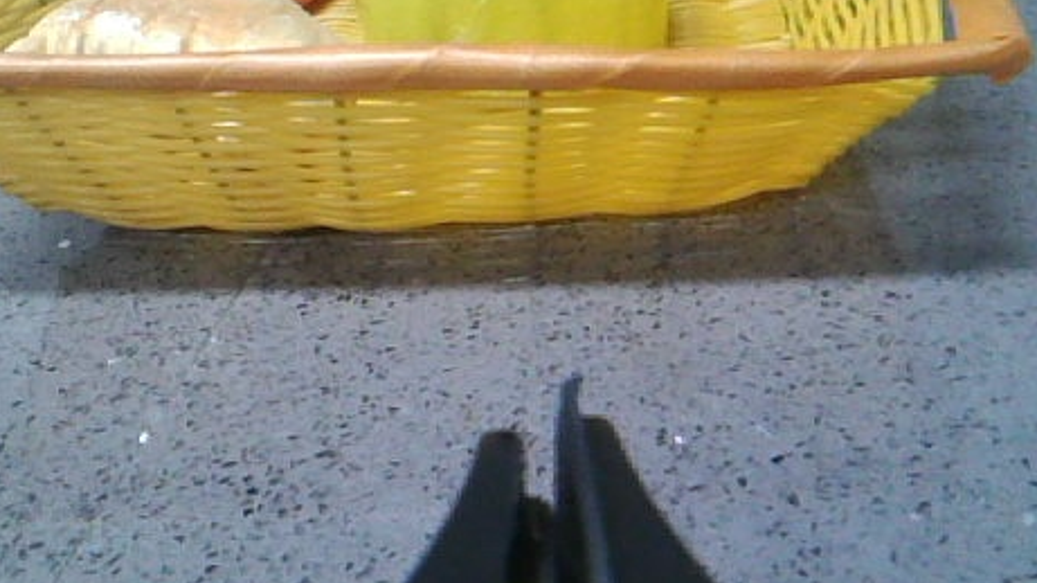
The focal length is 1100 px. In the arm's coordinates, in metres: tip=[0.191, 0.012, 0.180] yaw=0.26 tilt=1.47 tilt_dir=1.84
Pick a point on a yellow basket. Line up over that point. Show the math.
Yellow basket: at (403, 156)
Going straight down, the gripper lands: below the image
Error right in the image ≈ -0.039 m
Error up in the image ≈ 0.169 m
Image right, in the arm's axes = (cos(yaw), sin(yaw)) = (cos(0.26), sin(0.26)) = (0.966, 0.257)
Image up, in the arm's axes = (-sin(yaw), cos(yaw)) = (-0.257, 0.966)
Move = error right * image right + error up * image up = -0.039 * (0.966, 0.257) + 0.169 * (-0.257, 0.966) = (-0.081, 0.153) m
New position = tip + move = (0.191, 0.012) + (-0.081, 0.153) = (0.110, 0.165) m
Length of the move = sqrt((-0.081)^2 + 0.153^2) = 0.173 m
Lined up before the move (within 0.02 m)? 0.173 >= 0.02, so no
